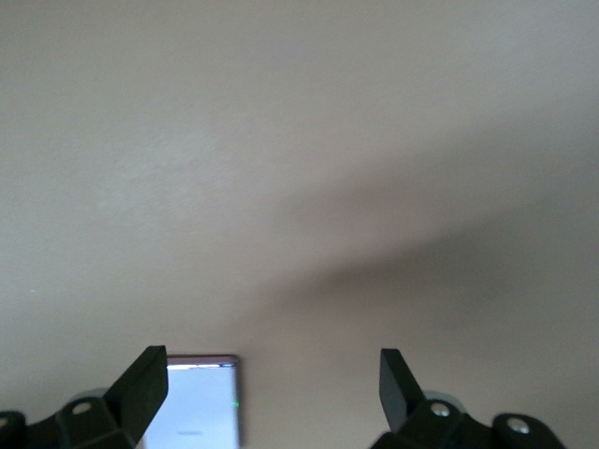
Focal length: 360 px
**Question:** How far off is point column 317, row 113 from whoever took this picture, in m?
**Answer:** 0.261 meters.

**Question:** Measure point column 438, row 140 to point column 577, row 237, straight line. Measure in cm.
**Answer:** Estimated: 12.6 centimeters.

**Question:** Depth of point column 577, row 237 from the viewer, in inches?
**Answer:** 10.4 inches from the camera.

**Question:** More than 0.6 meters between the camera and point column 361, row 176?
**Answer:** no

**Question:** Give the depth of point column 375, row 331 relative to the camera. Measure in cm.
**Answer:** 28.3 centimeters from the camera.

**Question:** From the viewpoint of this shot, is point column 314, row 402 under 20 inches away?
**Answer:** yes

